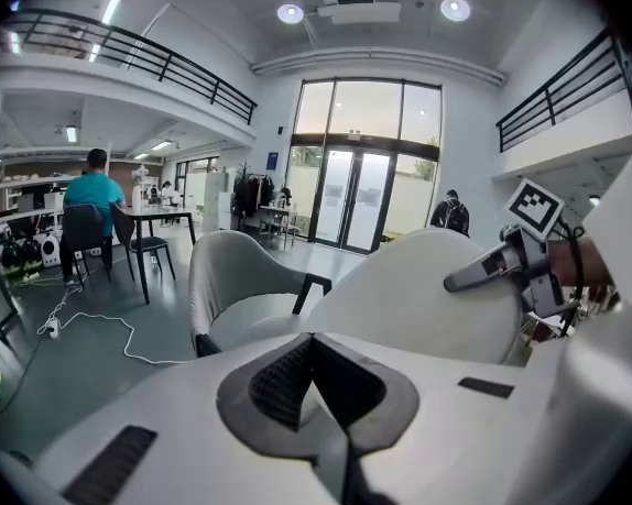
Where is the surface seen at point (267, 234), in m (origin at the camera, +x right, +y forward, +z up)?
(-1.191, 3.939, 0.432)

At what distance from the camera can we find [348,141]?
3.366 m

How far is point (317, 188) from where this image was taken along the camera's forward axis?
382.4 centimetres

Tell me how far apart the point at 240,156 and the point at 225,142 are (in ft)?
2.378

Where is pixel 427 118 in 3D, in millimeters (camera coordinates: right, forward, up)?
(2490, 2710, 2961)

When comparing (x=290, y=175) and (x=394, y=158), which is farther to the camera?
(x=290, y=175)

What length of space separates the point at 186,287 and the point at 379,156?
410.0 cm

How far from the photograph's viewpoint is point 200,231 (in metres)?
3.709

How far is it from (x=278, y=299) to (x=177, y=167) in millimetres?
6211

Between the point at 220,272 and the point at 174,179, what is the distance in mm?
6548

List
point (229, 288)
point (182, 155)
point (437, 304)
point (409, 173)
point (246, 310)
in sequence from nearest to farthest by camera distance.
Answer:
point (437, 304)
point (229, 288)
point (246, 310)
point (409, 173)
point (182, 155)

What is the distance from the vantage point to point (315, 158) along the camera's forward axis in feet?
12.234

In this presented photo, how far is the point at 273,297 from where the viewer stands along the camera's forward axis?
1548mm

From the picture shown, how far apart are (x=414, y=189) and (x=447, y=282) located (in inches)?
151.67

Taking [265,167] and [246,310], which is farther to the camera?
[265,167]

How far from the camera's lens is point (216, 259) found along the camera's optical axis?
1.613 feet

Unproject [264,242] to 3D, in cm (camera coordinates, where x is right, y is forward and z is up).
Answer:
(-107.6, 340.6, 21.0)

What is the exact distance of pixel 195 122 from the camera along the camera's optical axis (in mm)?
2274

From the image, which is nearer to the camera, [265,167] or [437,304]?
[437,304]

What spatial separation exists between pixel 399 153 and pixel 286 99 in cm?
310.6

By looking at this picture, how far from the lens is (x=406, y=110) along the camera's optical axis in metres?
2.815

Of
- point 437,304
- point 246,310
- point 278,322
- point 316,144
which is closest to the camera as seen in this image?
point 437,304

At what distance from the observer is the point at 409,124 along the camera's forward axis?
288.8cm
